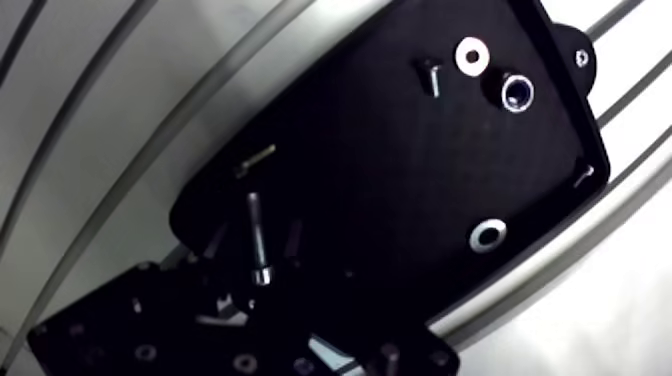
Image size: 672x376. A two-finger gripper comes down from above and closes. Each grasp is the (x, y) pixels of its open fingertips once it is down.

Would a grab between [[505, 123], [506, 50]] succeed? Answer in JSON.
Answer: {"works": true}

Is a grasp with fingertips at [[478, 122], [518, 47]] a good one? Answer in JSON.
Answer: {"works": true}

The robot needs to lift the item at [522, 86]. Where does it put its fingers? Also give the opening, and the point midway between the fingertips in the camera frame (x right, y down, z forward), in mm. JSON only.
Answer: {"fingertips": [[488, 126], [522, 50]], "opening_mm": 42, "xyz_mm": [82, -52, 162]}

